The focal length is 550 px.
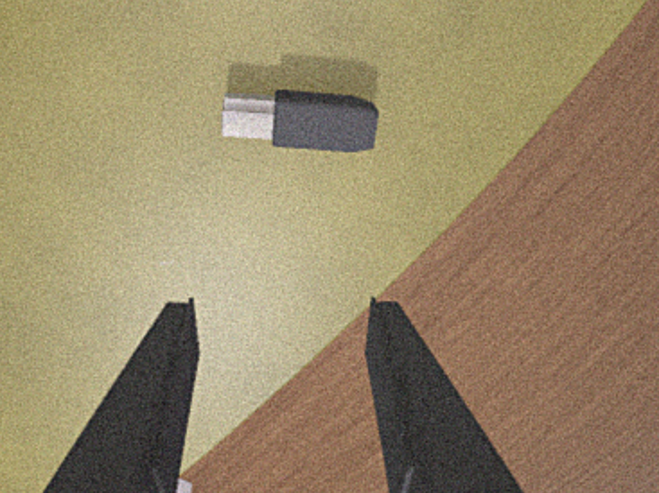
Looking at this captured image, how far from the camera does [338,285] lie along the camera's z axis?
19.8 centimetres

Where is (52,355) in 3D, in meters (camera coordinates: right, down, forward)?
(-0.114, 0.048, 0.204)

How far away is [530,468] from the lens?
1539 millimetres

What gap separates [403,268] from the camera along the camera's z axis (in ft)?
0.648

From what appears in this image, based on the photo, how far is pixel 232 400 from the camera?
0.223m

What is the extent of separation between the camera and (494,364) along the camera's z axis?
4.186 feet

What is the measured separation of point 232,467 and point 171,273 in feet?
4.398

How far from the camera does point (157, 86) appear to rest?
15.5cm

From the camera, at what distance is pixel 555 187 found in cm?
104.8

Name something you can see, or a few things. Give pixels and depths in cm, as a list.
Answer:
- plug (302, 121): 15.1 cm

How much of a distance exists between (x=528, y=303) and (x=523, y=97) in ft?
3.640

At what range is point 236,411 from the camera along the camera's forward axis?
8.93 inches

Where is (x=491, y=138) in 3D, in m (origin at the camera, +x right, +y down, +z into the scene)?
(0.055, -0.035, 0.176)
